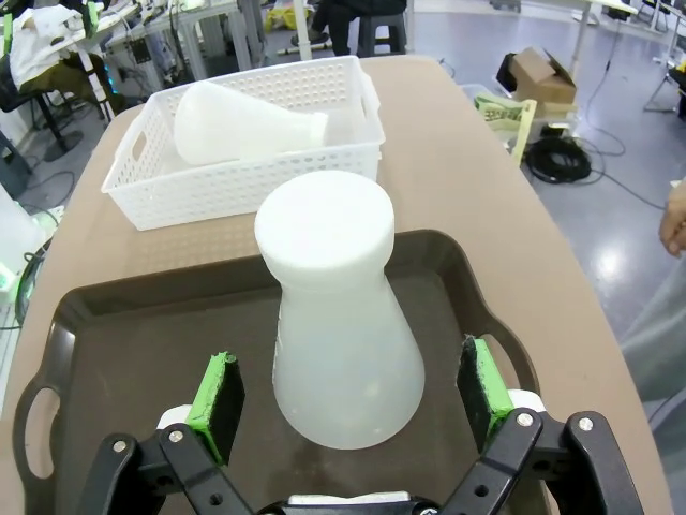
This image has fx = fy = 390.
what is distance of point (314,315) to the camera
Approx. 15.2 cm.
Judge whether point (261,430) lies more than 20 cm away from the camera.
Yes.
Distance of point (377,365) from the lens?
Approx. 18.0 cm.
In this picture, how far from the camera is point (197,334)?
Approx. 31.0 cm.
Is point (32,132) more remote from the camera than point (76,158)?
Yes.
